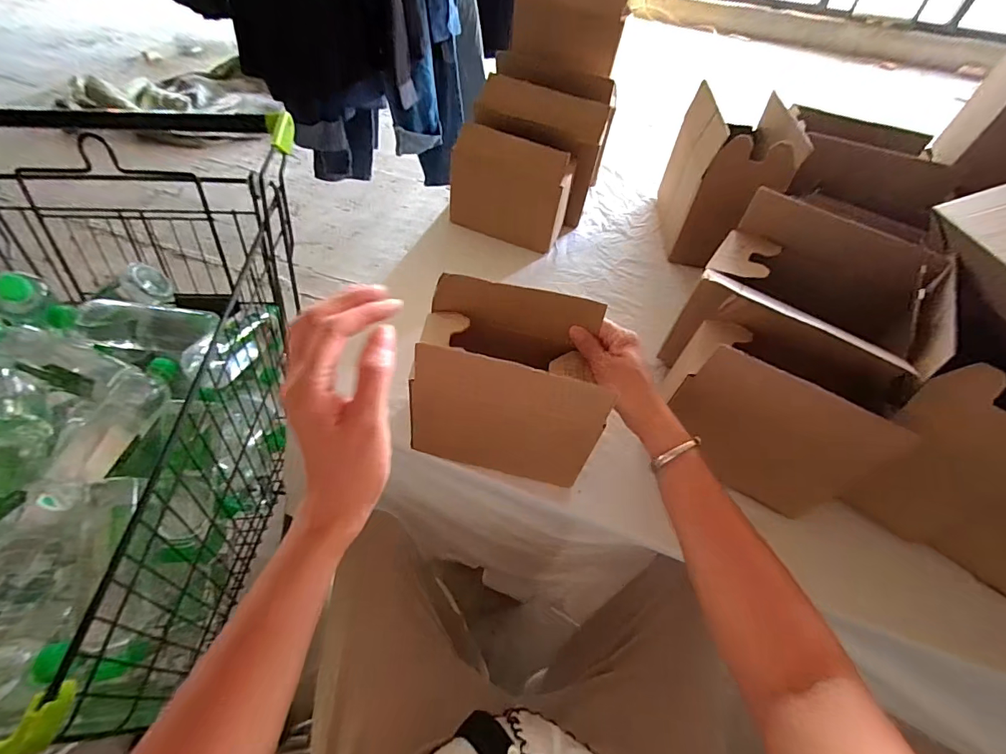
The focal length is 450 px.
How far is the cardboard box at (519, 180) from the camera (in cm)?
77.4
